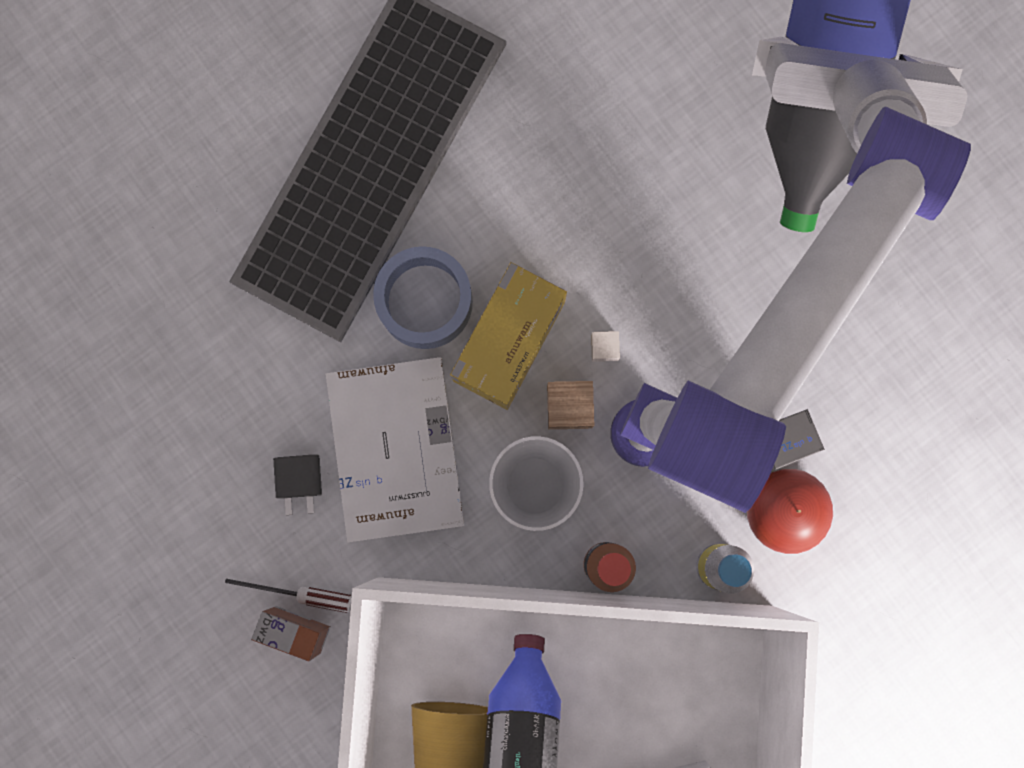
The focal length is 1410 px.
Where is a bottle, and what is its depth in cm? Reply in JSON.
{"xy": [609, 566], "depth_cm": 130.0}
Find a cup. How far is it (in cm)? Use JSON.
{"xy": [536, 483], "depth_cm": 143.1}
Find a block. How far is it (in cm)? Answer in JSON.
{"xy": [605, 346], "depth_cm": 142.1}
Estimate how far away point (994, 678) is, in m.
1.414
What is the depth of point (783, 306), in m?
0.780
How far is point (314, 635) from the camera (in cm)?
134.1
